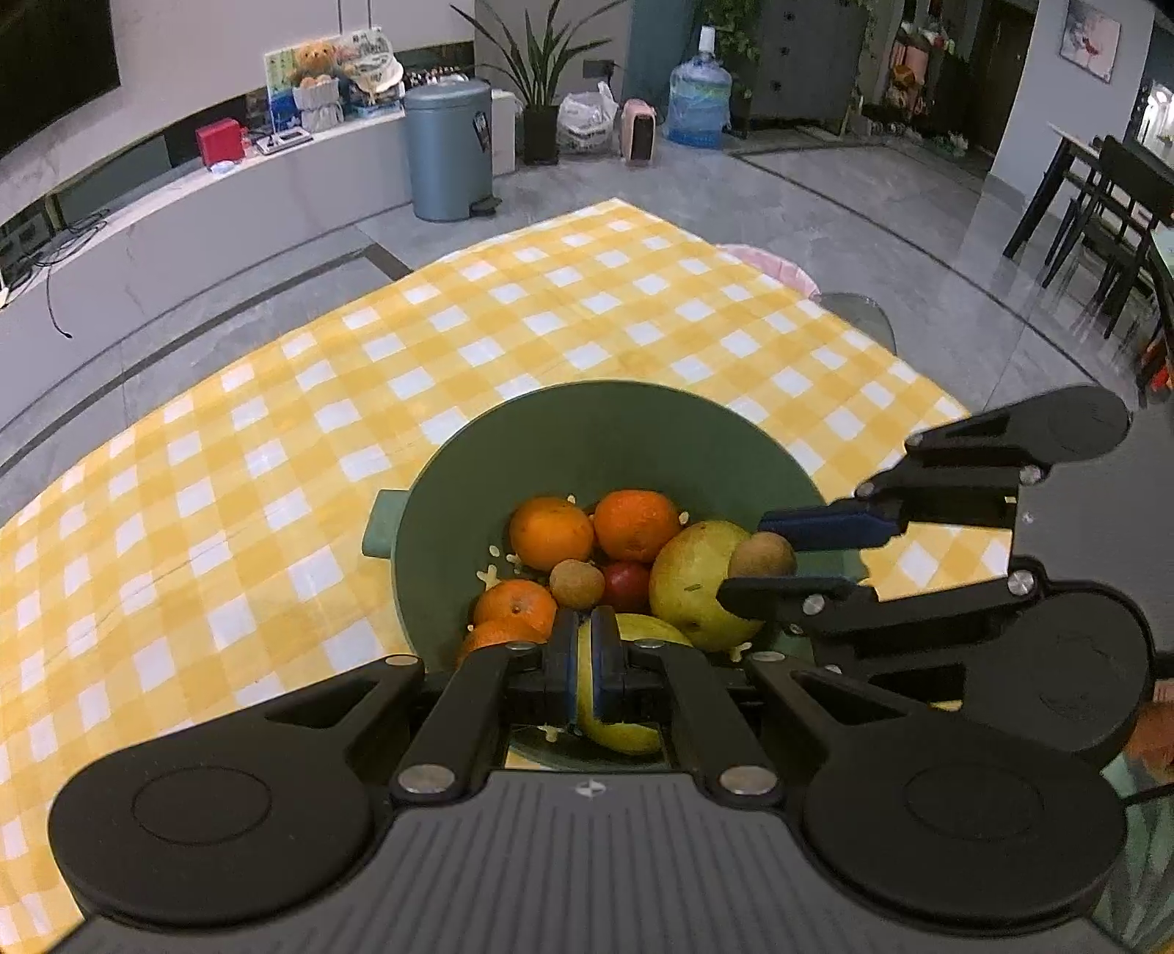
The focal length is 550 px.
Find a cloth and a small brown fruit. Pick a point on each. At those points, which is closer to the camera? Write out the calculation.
Cloth: pixel (294, 412), depth ≈ 36.9 cm
Small brown fruit: pixel (578, 584), depth ≈ 26.2 cm
Compare the depths: 26.2 < 36.9
Answer: small brown fruit
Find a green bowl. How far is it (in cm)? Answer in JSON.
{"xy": [588, 434], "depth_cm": 29.6}
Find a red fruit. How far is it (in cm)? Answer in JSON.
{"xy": [626, 585], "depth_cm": 27.6}
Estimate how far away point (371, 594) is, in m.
0.287
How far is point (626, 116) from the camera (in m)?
1.677
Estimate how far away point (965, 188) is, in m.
2.562
